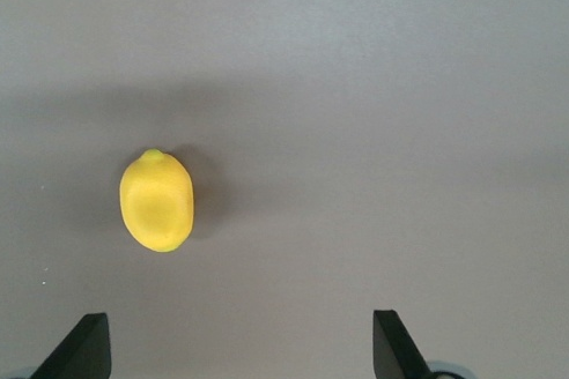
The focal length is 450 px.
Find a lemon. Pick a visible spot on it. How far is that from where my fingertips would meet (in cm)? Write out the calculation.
Where the fingertips would meet: pixel (241, 319), depth ≈ 16.4 cm
Lemon: pixel (156, 190), depth ≈ 36.2 cm
Ahead = object depth - fingertip depth = 36.2 - 16.4 = 19.8 cm
Right of the fingertips ≈ -8.2 cm
Down from the fingertips ≈ -3.3 cm
Straight-line distance = √(ahead² + right² + down²) = √(19.8² + (-8.2)² + (-3.3)²) = 21.7 cm
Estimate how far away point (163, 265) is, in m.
0.436
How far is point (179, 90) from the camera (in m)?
0.397
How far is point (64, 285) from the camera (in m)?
0.438
